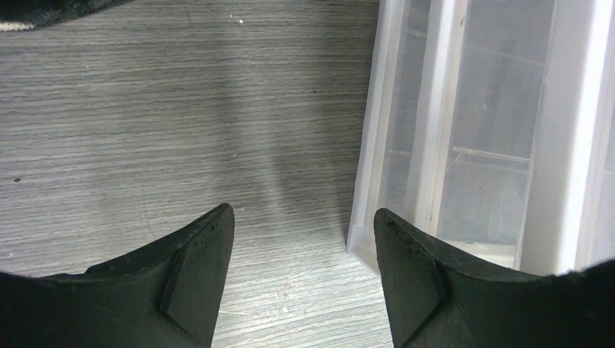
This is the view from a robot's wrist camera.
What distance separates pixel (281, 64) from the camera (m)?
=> 0.199 metres
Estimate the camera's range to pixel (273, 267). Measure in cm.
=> 20.4 centimetres
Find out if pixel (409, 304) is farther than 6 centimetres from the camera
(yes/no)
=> Yes
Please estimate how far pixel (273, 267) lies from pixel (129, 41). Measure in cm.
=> 16.1 centimetres
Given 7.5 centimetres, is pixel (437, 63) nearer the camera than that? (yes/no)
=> No
